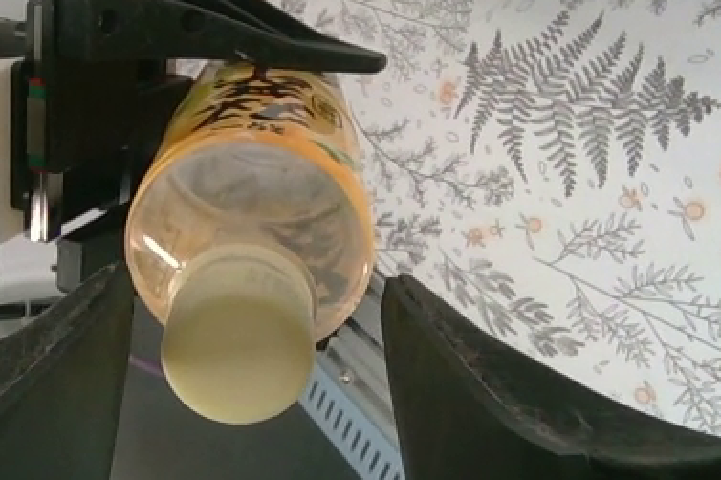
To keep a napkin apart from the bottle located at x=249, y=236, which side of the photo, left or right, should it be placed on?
right
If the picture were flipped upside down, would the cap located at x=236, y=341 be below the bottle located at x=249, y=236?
no
